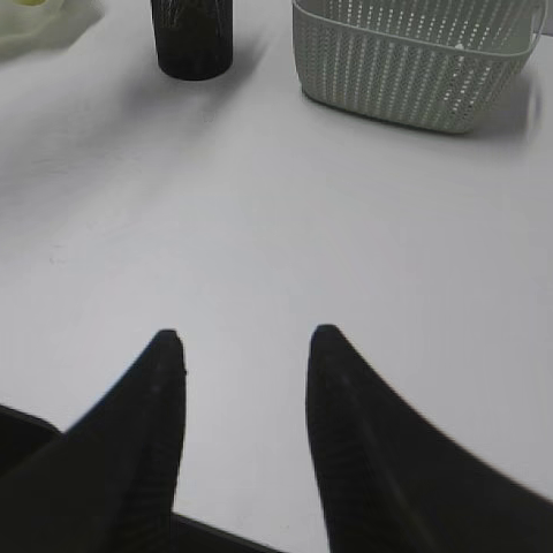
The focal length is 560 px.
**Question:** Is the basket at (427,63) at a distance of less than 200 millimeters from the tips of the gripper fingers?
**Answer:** no

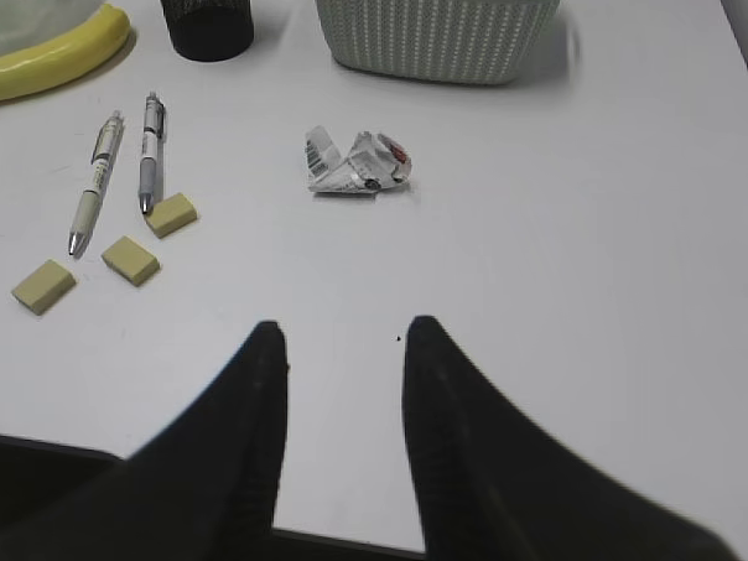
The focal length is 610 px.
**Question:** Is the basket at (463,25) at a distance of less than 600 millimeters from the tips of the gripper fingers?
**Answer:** yes

